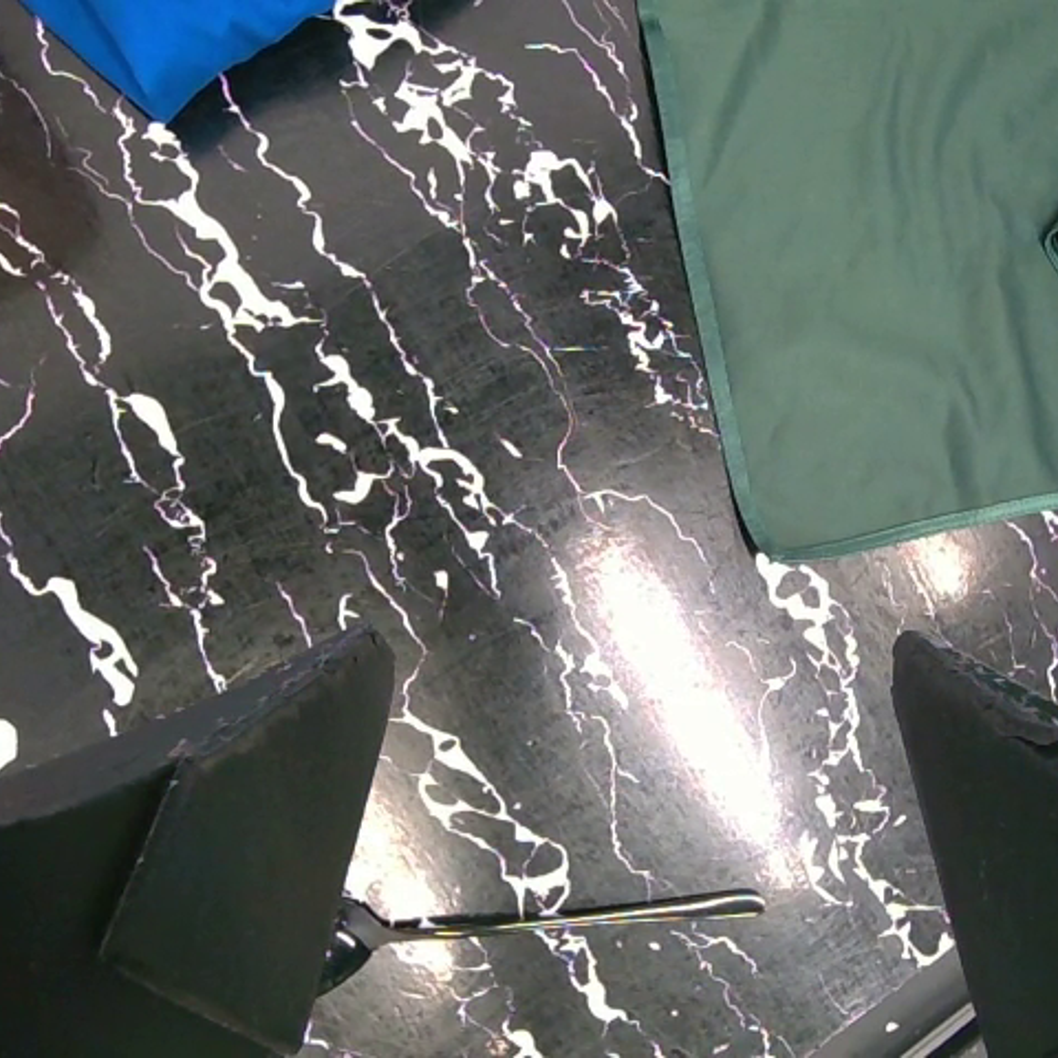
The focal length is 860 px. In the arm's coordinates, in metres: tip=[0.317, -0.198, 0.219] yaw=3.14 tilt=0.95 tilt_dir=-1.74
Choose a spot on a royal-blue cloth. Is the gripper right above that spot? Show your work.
Royal-blue cloth: pixel (157, 49)
Going straight down, the gripper lands at: (533, 617)
Gap right in the picture: about -0.138 m
Gap up in the picture: about 0.197 m
Picture right, in the arm's axes = (cos(yaw), sin(yaw)) = (cos(3.14), sin(3.14)) = (-1.000, 0.002)
Picture up, in the arm's axes = (-sin(yaw), cos(yaw)) = (-0.002, -1.000)
Move = gap right * picture right + gap up * picture up = -0.138 * (-1.000, 0.002) + 0.197 * (-0.002, -1.000) = (0.138, -0.197) m
New position = tip + move = (0.317, -0.198) + (0.138, -0.197) = (0.455, -0.395) m
Length of the move = sqrt(0.138^2 + (-0.197)^2) = 0.241 m
Lined up (within 0.02 m)? 0.241 >= 0.02, so no
